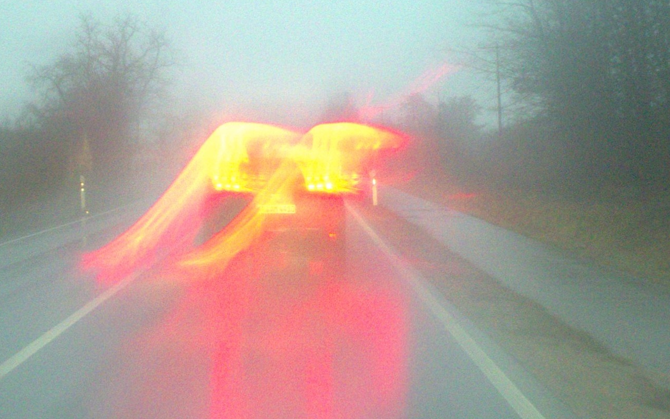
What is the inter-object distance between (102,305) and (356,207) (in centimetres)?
409

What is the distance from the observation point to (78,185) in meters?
51.8

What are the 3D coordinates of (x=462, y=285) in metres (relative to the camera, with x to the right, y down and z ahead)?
(1.53, 0.90, 21.55)

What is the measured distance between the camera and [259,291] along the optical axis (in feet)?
68.3

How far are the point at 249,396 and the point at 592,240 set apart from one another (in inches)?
562

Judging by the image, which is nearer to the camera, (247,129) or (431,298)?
(431,298)

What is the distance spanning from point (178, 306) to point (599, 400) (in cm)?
957

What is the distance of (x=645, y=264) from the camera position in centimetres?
2863

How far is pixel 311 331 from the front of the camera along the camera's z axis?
20.7m

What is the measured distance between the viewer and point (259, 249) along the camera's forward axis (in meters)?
20.8

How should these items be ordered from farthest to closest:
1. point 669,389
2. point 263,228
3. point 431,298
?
point 263,228 > point 431,298 > point 669,389

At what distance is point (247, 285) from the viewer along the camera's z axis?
20759 mm

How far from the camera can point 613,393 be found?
12470 millimetres

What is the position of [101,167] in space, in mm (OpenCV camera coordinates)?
(-6763, -1192, 51921)

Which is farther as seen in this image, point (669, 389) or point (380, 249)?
point (380, 249)

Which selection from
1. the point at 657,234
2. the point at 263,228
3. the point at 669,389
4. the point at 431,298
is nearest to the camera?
the point at 669,389

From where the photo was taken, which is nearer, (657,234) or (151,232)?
(151,232)

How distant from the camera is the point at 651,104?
2257 inches

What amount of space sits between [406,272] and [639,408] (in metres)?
8.62

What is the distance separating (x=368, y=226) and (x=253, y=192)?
4.55 feet

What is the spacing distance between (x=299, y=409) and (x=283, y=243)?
1909 millimetres

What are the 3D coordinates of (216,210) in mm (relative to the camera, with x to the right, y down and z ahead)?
(-1381, 10, 20836)

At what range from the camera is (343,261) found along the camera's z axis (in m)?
20.8
